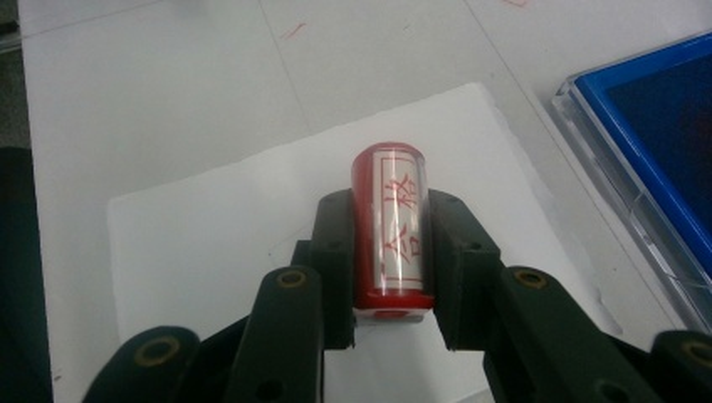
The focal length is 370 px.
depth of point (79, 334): 0.122 meters.
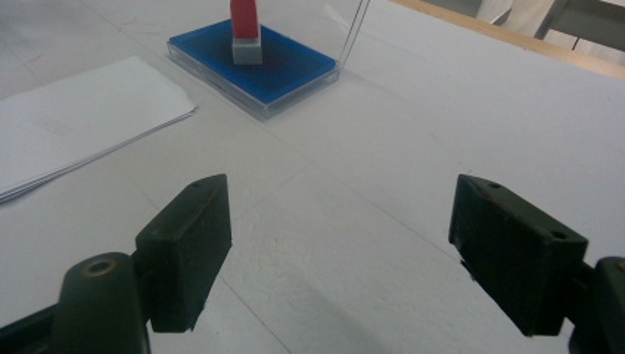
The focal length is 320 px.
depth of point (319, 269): 0.167 meters.
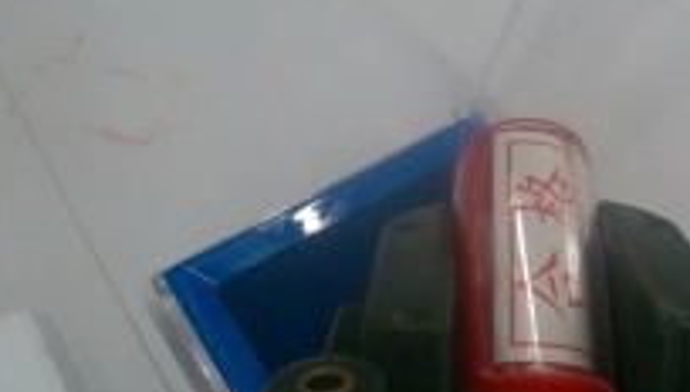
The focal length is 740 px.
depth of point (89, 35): 0.235 meters.
